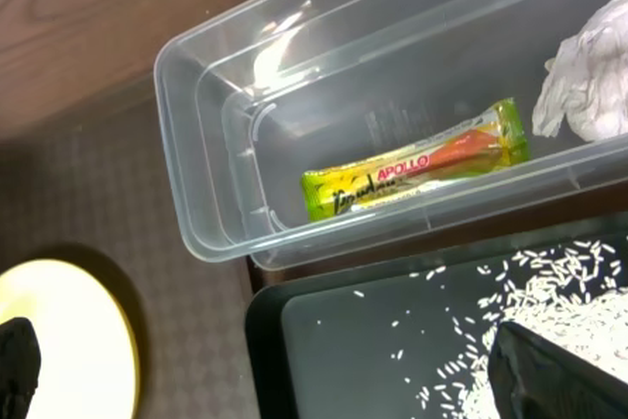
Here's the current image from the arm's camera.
The end effector points straight at the black tray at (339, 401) after shifting 5 centimetres to the right and 17 centimetres down.
Projected onto the approach axis, the distance from the fingertips to the black tray comes to 14 centimetres.
